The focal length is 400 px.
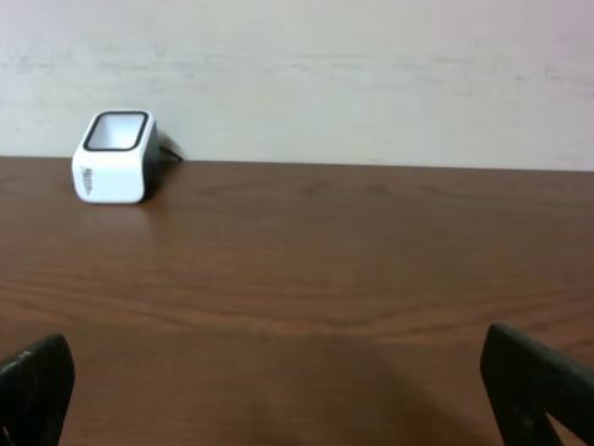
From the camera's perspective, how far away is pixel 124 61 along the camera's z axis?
537mm

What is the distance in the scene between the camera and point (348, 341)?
1.020ft

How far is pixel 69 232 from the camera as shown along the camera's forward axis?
0.431 metres

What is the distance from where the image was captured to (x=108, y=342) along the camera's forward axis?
0.302 meters

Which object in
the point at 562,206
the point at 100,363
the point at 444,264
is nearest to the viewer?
the point at 100,363

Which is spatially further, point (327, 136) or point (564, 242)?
point (327, 136)

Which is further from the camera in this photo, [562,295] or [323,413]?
[562,295]

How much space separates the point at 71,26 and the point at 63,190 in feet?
0.724

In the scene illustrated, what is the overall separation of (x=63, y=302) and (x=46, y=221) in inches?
6.41

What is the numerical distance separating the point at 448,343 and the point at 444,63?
37.7 cm

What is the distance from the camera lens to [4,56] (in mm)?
538

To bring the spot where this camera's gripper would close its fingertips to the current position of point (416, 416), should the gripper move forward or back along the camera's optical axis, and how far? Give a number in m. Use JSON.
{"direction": "forward", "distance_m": 0.165}

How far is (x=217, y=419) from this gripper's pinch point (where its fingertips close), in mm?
186

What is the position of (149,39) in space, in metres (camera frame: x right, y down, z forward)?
(-0.198, -0.246, 0.522)

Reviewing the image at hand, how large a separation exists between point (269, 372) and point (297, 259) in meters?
0.136

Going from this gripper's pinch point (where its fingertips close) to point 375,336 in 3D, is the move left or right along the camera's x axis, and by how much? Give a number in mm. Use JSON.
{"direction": "right", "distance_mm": 67}

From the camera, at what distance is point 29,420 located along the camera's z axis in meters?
0.074

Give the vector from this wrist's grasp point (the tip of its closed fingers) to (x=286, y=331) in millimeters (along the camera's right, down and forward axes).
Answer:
(-2, 51, 223)

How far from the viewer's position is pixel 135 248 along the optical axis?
0.409 m

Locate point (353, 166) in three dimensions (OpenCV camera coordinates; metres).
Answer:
(0.082, -0.083, 0.597)

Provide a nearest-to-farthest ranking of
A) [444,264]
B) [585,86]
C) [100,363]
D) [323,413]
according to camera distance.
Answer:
[323,413], [100,363], [444,264], [585,86]

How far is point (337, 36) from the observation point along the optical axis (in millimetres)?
516

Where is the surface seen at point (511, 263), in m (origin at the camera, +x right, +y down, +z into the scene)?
(0.207, 0.039, 0.401)

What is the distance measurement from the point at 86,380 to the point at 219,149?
15.58 inches

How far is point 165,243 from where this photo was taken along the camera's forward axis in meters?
0.417

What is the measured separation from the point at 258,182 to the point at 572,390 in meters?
0.491

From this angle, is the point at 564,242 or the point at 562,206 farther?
the point at 562,206
